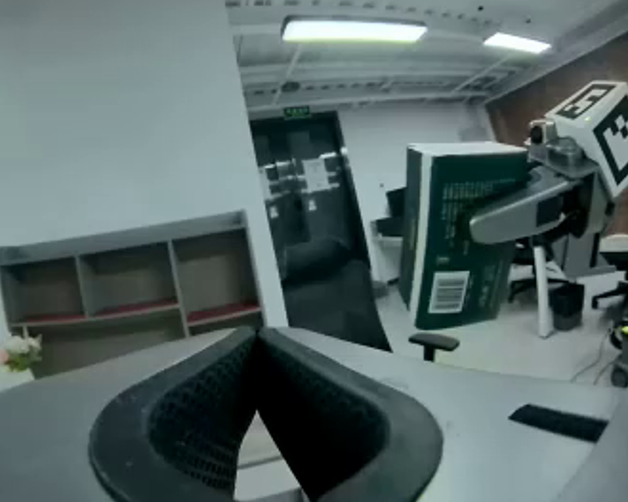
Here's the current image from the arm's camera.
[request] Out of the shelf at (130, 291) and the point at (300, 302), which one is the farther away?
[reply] the point at (300, 302)
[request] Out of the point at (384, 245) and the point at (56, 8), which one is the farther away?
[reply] the point at (384, 245)
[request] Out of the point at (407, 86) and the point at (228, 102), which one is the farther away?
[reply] the point at (407, 86)
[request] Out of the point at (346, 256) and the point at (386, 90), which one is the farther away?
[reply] the point at (386, 90)
